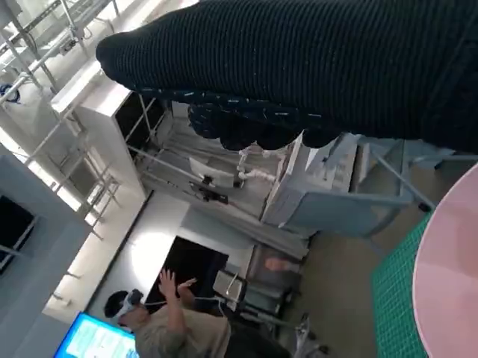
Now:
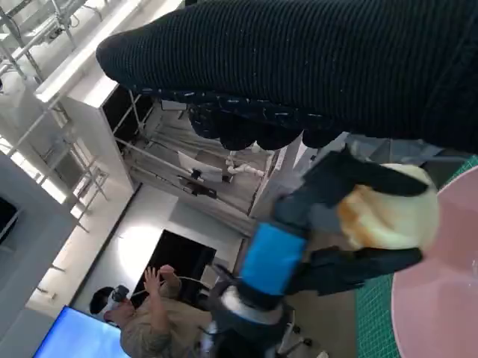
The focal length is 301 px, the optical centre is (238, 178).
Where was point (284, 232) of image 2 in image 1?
moved
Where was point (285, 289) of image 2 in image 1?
moved
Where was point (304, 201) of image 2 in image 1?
moved
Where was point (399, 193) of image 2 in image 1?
moved
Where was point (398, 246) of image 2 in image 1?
moved
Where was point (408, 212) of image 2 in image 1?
moved
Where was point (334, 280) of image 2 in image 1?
moved
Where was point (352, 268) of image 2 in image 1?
moved
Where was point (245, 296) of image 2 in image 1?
moved
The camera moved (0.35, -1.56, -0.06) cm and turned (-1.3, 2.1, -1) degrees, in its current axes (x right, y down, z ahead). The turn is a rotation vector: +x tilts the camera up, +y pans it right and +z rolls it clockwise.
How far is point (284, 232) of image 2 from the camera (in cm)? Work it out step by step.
In image 1: it moved, so can't triangulate
Estimated depth ~ 18.4 cm
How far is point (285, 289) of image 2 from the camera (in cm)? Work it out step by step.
In image 1: it moved, so can't triangulate
Estimated depth ~ 19.7 cm
